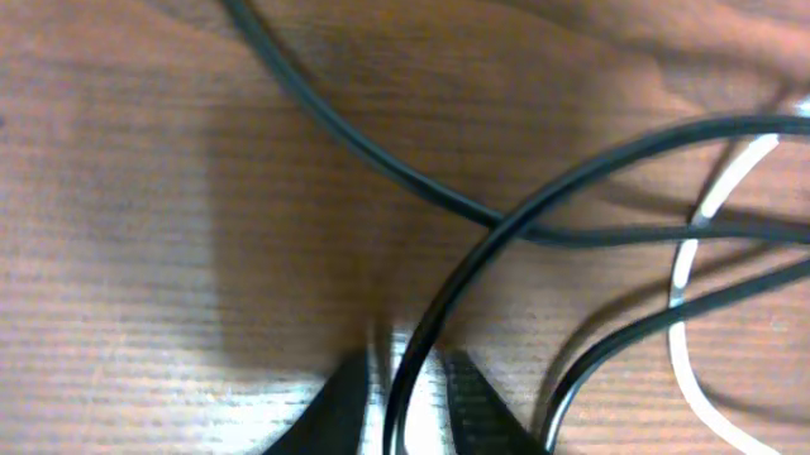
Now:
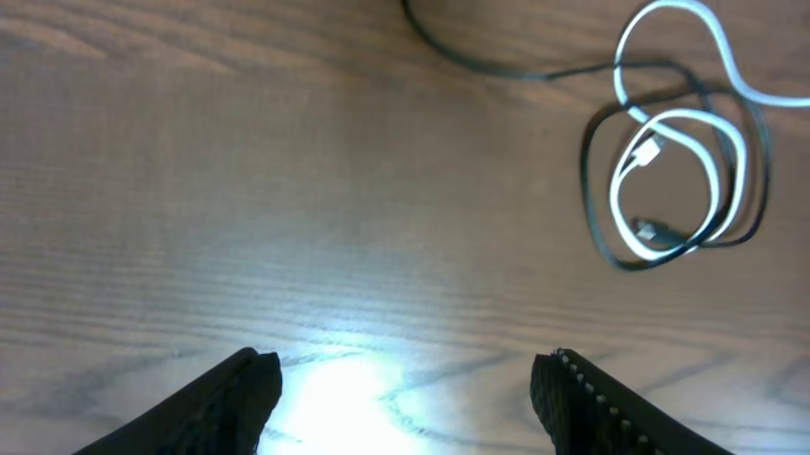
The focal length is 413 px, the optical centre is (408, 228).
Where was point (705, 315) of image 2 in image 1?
out of view
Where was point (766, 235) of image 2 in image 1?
out of view
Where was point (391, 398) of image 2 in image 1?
out of view
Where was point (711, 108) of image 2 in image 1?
out of view
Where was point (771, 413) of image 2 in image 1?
out of view
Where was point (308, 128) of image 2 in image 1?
[95, 217]
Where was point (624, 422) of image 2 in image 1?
on the gripper
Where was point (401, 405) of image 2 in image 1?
out of view
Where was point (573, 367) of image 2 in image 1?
on the gripper
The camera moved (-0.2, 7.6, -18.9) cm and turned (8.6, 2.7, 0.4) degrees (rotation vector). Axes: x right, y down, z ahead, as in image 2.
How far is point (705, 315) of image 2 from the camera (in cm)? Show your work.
Match in image 1: out of view, so can't triangulate
Depth by eye ≈ 33.0 cm
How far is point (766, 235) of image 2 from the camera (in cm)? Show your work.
Match in image 1: out of view, so can't triangulate
Depth by eye ≈ 33.4 cm
